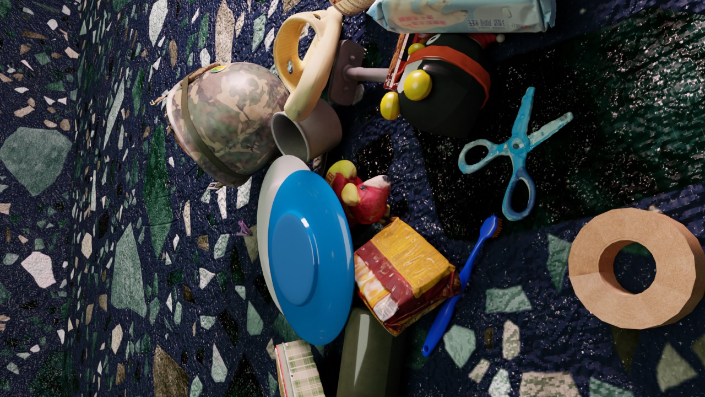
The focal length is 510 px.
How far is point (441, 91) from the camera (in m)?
0.489
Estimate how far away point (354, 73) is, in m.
0.658
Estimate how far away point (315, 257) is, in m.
0.635
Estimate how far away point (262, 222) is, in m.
0.723
